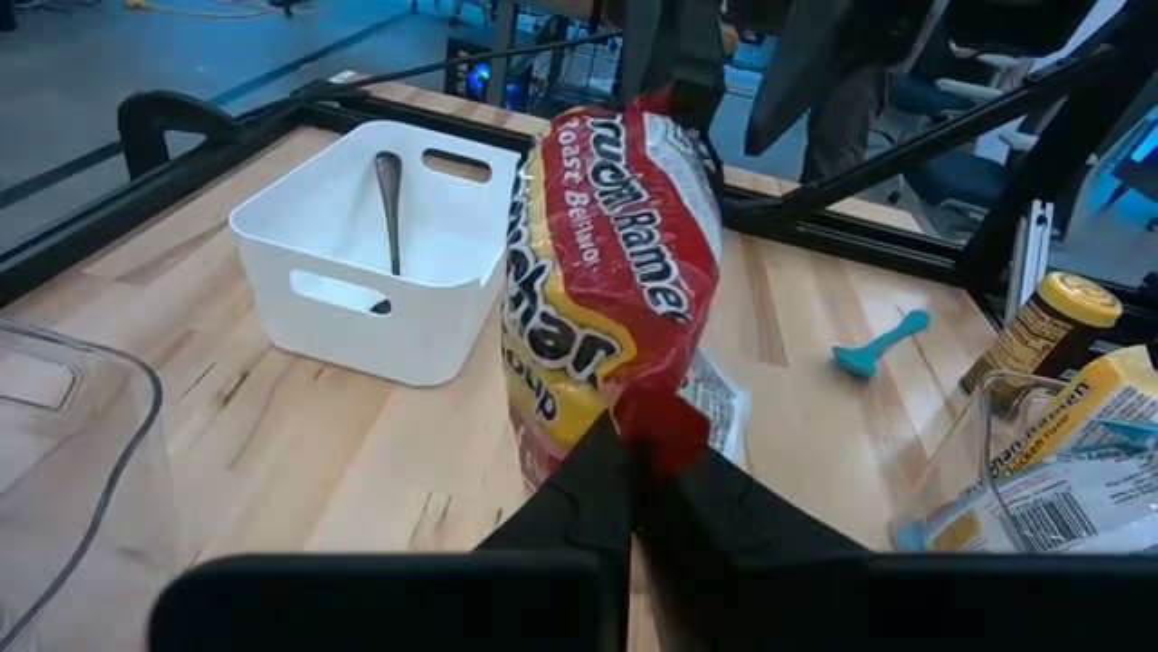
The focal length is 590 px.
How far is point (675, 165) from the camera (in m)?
0.122
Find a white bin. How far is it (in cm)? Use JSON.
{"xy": [308, 225], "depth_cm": 38.7}
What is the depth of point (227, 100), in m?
2.648
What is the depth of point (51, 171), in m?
1.973
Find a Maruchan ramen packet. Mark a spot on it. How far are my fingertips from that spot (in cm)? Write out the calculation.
Where the fingertips would meet: at (637, 434), depth ≈ 11.0 cm
Maruchan ramen packet: at (612, 227), depth ≈ 11.1 cm
Ahead = object depth - fingertip depth = 11.1 - 11.0 = 0.1 cm
Right of the fingertips ≈ -0.4 cm
Down from the fingertips ≈ -3.9 cm
Total distance = sqrt(ahead^2 + right^2 + down^2) = sqrt(0.1^2 + (-0.4)^2 + (-3.9)^2) = 3.9 cm
